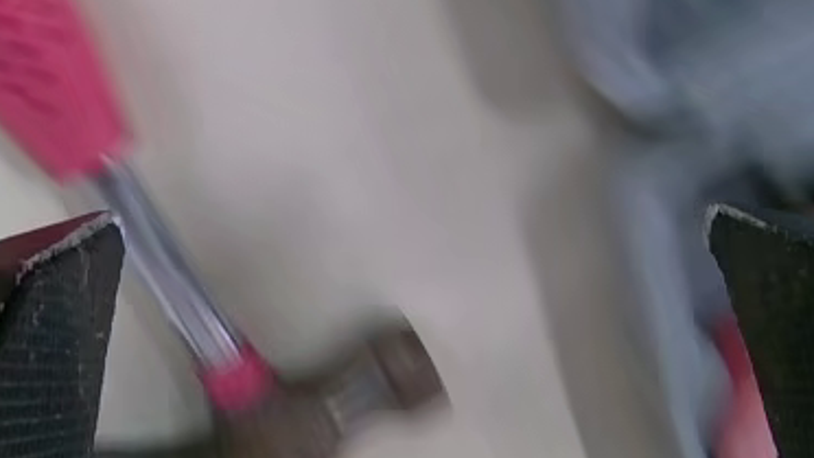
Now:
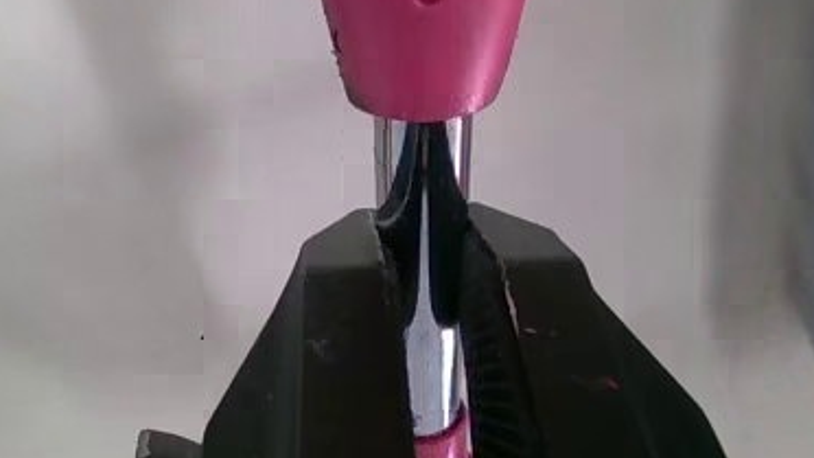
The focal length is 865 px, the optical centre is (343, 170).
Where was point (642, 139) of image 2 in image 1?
[484, 409]
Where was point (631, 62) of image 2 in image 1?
[451, 355]
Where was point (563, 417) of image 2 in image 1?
on the gripper
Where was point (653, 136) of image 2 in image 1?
[493, 405]
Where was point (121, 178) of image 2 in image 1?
out of view
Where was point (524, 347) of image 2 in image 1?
on the gripper
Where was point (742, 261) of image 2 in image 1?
out of view
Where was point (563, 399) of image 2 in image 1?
on the gripper
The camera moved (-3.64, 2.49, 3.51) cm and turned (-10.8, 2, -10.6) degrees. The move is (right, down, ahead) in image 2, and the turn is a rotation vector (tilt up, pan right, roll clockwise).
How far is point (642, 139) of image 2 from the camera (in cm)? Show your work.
Same point in image 1: (484, 409)
Lens distortion: small
Corrected for the turn = (484, 409) rotated by (10.8, -2, 10.6) degrees = (419, 259)
Parallax in x = 419 − 642 = -223 px
Pixels from centre = 419 − 343 = 76 px
Depth = (focal length × move right − pixels from centre × move ahead) ÷ parallax = (865 × (-3.64) − 76 × 3.51) ÷ (-223) = (-3148.6 − 266.76) ÷ (-223) = -3415.36 ÷ (-223) = 15.3 cm
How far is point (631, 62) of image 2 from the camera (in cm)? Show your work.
Same point in image 1: (451, 355)
Lens distortion: small
Corrected for the turn = (451, 355) rotated by (10.8, -2, 10.6) degrees = (398, 203)
Parallax in x = 398 − 631 = -233 px
Pixels from centre = 398 − 343 = 55 px
Depth = (focal length × move right − pixels from centre × move ahead) ÷ parallax = (865 × (-3.64) − 55 × 3.51) ÷ (-233) = (-3148.6 − 193.05) ÷ (-233) = -3341.65 ÷ (-233) = 14.3 cm
